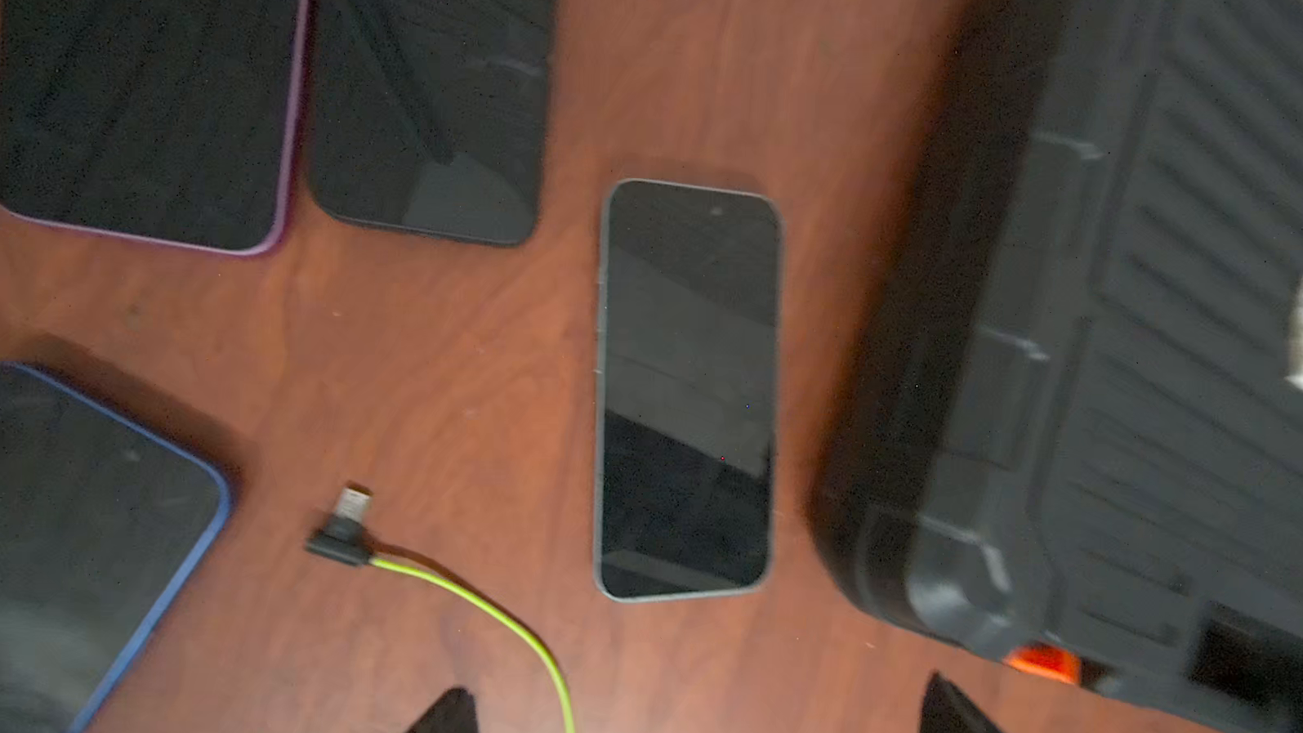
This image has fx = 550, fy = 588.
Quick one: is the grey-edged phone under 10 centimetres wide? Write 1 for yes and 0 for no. 1
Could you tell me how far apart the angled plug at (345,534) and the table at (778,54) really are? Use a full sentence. In the real scene, the angled plug and the table are separated by 24.2 centimetres, point to point.
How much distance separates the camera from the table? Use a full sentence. From the viewpoint of this photo, the table is 23.7 centimetres away.
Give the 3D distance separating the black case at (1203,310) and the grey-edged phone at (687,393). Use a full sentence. The vector from the black case to the grey-edged phone has a length of 19.5 centimetres.
